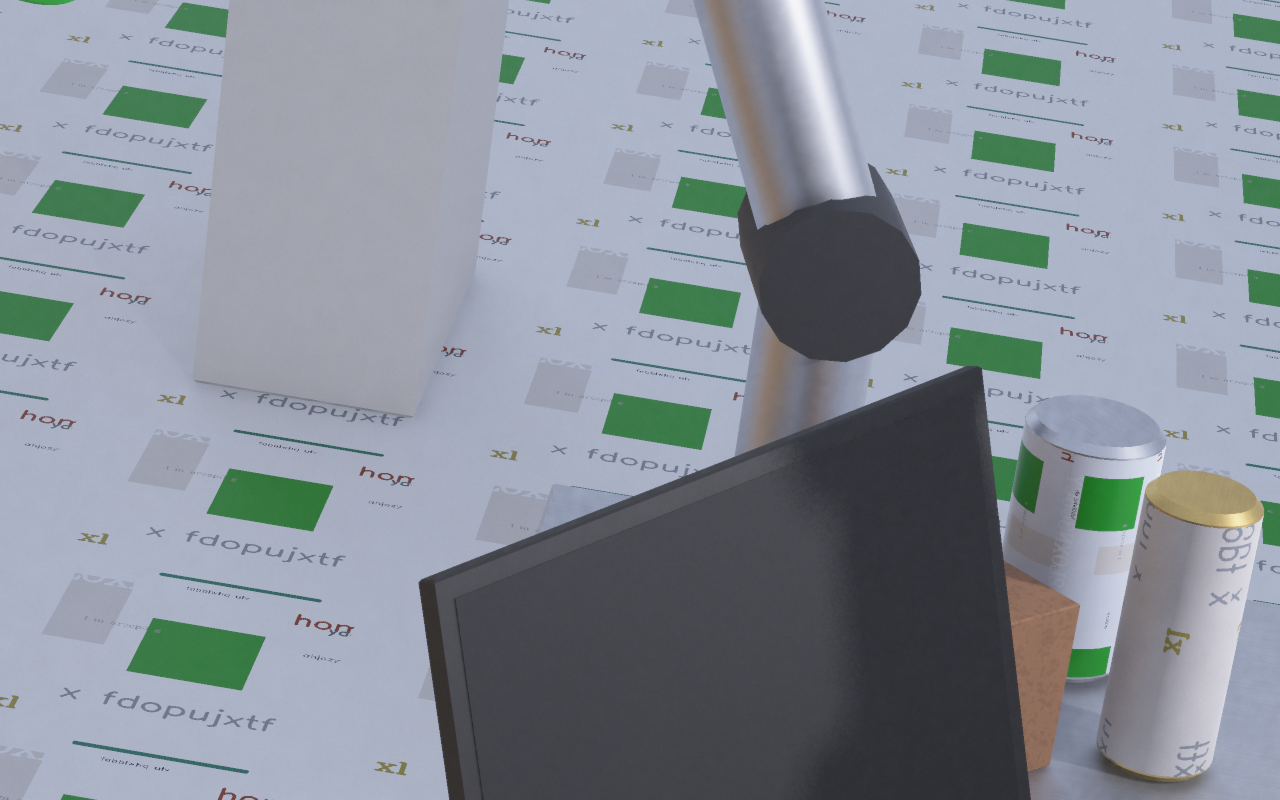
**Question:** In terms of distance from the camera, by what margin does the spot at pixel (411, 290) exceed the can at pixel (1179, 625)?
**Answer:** 2.36m

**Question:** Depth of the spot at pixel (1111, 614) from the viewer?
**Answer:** 1.96m

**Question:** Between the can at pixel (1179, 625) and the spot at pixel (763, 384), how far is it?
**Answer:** 0.24m

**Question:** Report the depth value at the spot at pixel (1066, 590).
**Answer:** 1.95m

